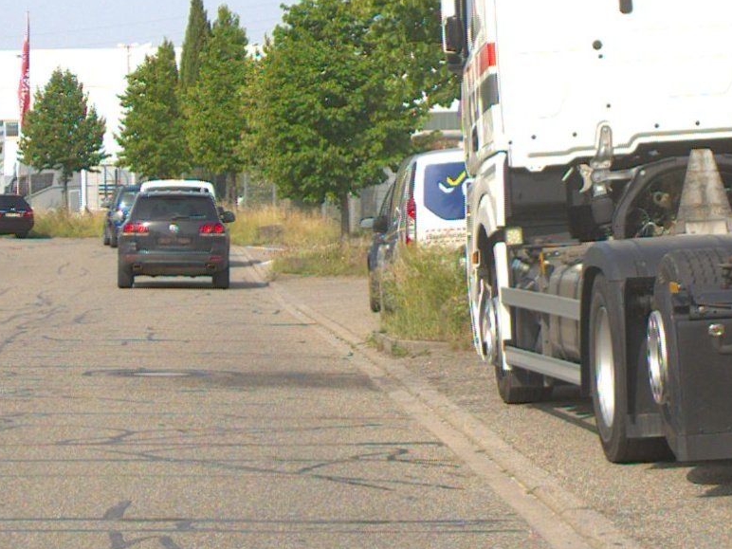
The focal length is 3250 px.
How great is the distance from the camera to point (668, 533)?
13.3 metres

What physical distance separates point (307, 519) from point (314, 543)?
886mm

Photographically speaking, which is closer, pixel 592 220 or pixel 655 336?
pixel 655 336

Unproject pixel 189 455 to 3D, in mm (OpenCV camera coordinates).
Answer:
(-933, 950, 17169)

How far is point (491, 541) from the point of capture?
13.2 m

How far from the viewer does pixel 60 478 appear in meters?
15.8

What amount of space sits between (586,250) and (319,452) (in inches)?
82.1

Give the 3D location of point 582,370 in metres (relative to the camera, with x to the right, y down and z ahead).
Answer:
(1.18, 0.52, 17.80)

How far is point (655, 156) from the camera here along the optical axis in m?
19.8

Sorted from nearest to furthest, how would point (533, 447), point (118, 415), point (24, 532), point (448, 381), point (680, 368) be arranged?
point (24, 532) → point (680, 368) → point (533, 447) → point (118, 415) → point (448, 381)

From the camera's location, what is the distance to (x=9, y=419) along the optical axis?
1995cm

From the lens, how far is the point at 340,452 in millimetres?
17522

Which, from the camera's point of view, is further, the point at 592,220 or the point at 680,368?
the point at 592,220

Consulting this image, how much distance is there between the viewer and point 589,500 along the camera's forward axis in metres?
14.6

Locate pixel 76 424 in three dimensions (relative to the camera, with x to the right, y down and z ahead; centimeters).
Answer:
(-172, 89, 1932)

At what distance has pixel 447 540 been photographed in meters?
13.2

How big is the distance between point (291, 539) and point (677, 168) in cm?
711

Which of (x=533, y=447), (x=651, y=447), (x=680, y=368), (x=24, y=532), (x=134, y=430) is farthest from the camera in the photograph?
(x=134, y=430)

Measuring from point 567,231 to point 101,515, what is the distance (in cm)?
656

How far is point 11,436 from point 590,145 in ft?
13.0

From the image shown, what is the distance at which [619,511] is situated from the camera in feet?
46.3

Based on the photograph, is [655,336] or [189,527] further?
[655,336]

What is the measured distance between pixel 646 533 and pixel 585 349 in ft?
16.0
